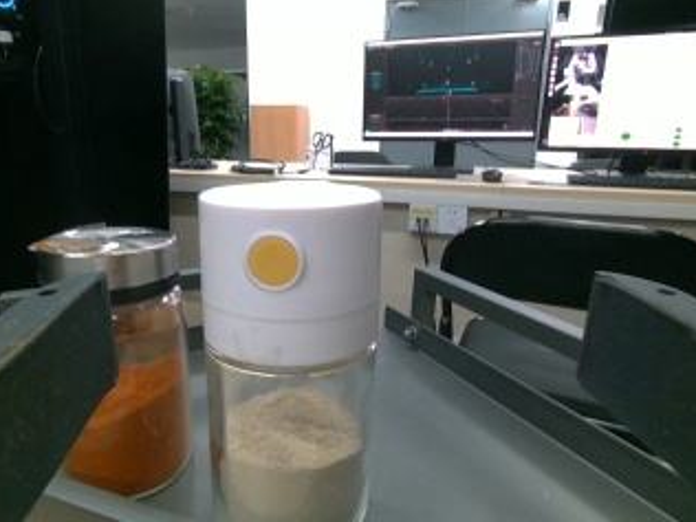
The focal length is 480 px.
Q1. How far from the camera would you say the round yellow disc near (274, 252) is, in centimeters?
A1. 15 centimeters from the camera.

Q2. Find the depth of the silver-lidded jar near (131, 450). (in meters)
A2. About 0.20 meters.

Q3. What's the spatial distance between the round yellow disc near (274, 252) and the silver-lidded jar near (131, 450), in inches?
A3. approx 5 inches

